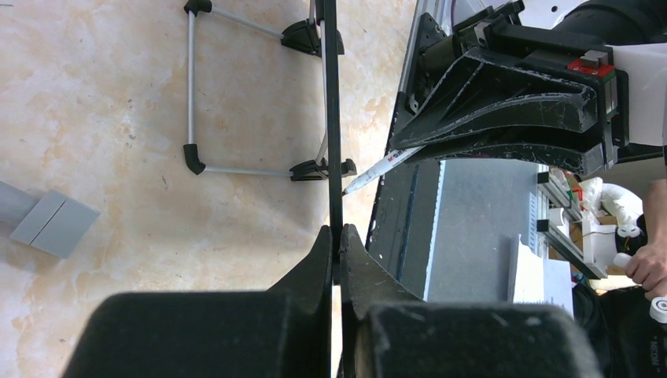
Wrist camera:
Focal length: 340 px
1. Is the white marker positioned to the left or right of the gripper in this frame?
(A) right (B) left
(A)
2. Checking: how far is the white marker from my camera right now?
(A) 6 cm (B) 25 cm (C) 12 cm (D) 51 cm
(B)
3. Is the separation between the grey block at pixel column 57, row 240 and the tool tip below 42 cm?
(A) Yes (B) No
(A)
